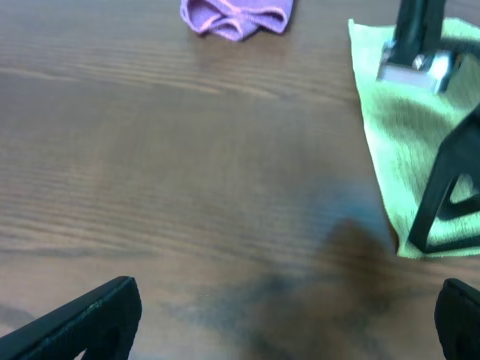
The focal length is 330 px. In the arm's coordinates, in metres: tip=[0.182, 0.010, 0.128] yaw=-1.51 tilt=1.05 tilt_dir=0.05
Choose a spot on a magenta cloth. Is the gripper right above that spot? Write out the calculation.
Magenta cloth: at (228, 18)
Where the gripper would land: (277, 352)
Offset right in the picture ≈ -0.065 m
Offset up in the picture ≈ 0.344 m
Picture right, in the arm's axes = (cos(yaw), sin(yaw)) = (cos(-1.51), sin(-1.51)) = (0.061, -0.998)
Picture up, in the arm's axes = (-sin(yaw), cos(yaw)) = (0.998, 0.061)
Move = offset right * picture right + offset up * picture up = -0.065 * (0.061, -0.998) + 0.344 * (0.998, 0.061) = (0.339, 0.086) m
Goal = tip + move = (0.182, 0.010) + (0.339, 0.086) = (0.521, 0.096) m
Length of the move = sqrt(0.339^2 + 0.086^2) = 0.350 m
Lined up (within 0.02 m)? 0.350 >= 0.02, so no
